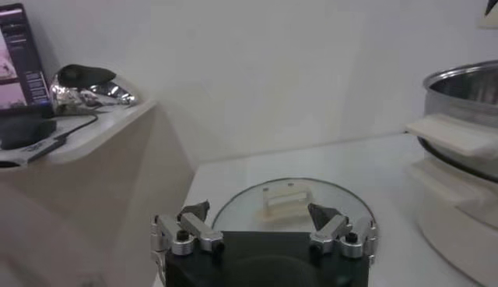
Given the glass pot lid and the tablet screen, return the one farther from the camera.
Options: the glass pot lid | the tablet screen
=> the tablet screen
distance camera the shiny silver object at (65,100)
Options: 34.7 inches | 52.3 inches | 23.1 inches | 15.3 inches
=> 23.1 inches
